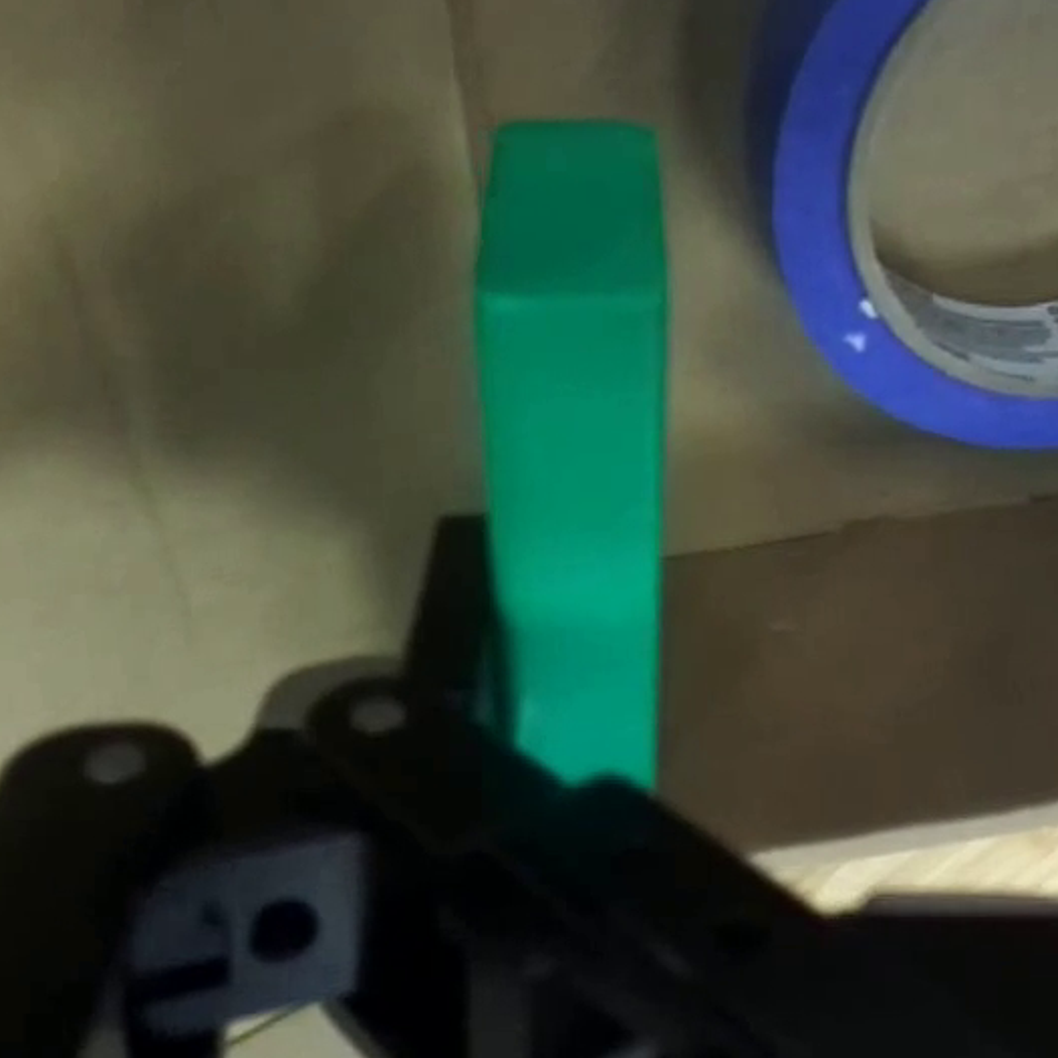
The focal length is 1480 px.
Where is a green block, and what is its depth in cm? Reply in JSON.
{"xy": [573, 468], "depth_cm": 13.4}
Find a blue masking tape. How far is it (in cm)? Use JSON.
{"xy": [819, 194], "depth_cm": 21.1}
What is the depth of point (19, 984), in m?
0.09
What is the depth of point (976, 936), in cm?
9.4
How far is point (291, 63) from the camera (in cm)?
13.8
